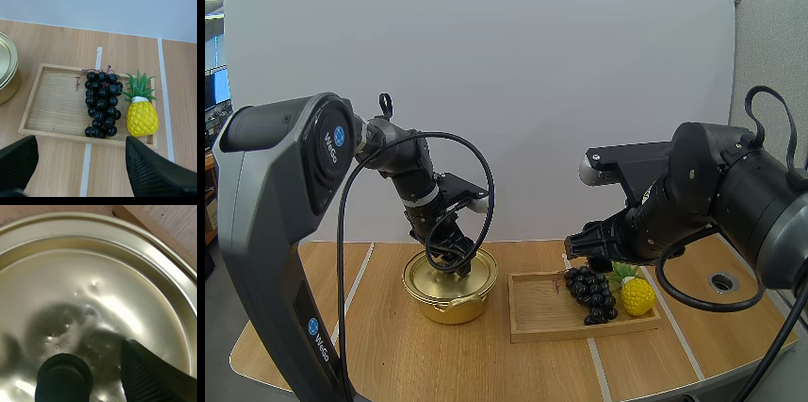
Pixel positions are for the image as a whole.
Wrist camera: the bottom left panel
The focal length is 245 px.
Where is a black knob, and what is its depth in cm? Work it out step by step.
Location: (64, 388)
Endpoints: (37, 383), (89, 395)
Span in pixels = sqrt((89 - 37)^2 + (395 - 383)^2) = 53 px
Real span ≈ 2.2 cm
Depth = focal length * real span / span in pixels = 245 * 2.2 / 53 = 10.2 cm
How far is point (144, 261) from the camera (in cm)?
12.6
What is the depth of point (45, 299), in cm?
12.9
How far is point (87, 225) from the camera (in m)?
0.126
